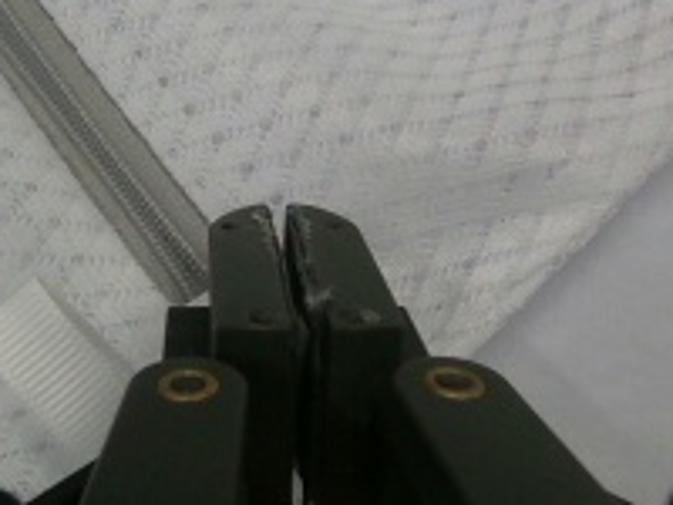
Which one's further back, point x=291, y=435 or point x=651, y=254? Point x=651, y=254.
Tell me the distance from the viewpoint to the zipper tape at x=173, y=257. 10.3 cm.
Which is nearer in depth, point x=126, y=156 or point x=348, y=338? Point x=348, y=338.
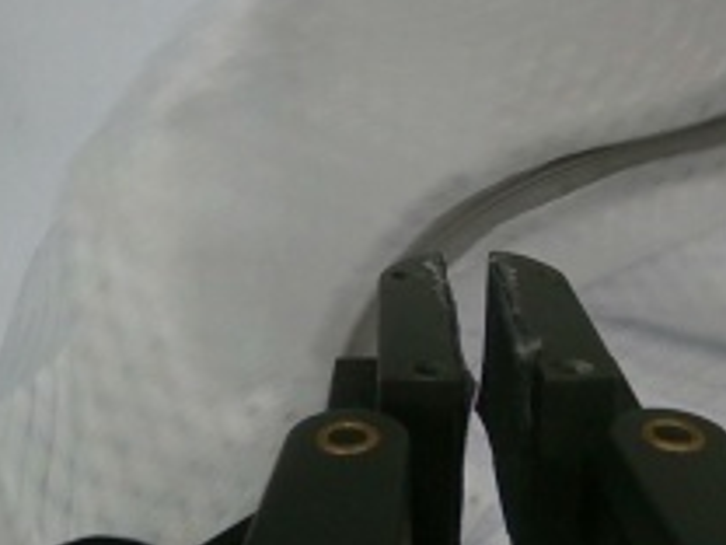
Which one's further back, point x=36, y=176 or point x=511, y=354? Point x=36, y=176.
Tell me the distance from the viewpoint to point x=602, y=410. 7.8 cm.
Which is nearer in depth, point x=438, y=438 or point x=671, y=260? Point x=438, y=438.
